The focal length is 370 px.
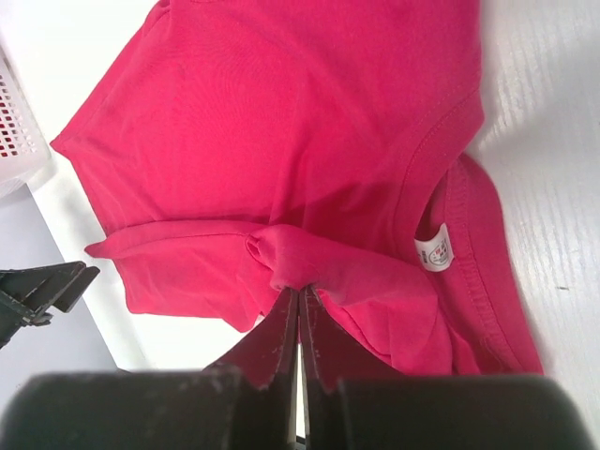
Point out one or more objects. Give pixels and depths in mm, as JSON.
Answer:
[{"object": "pink cloth", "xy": [281, 122], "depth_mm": 259}, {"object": "neck label", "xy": [432, 249], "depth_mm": 208}]

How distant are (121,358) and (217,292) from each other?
582 mm

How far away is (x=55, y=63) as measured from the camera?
1.497 feet

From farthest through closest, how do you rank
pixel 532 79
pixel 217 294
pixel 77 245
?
pixel 77 245 → pixel 217 294 → pixel 532 79

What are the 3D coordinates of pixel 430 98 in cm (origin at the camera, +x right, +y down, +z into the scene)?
(6.1, -6.2, 17.2)

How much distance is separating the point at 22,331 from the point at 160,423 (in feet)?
3.158

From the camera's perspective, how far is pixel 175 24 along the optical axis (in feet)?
0.944

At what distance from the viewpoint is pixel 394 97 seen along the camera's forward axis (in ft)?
0.627

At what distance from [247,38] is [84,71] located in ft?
0.904

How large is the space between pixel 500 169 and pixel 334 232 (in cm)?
11.6

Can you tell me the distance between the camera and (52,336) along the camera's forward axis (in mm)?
812

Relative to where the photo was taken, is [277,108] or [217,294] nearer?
[277,108]

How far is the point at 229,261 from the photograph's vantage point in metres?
0.366

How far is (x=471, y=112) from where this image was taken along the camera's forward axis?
0.543 feet

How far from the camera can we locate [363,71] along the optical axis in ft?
0.669

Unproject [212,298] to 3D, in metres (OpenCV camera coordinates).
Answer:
(-0.101, 0.077, 0.415)

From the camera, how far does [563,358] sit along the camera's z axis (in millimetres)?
199

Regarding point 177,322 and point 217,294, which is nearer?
point 217,294
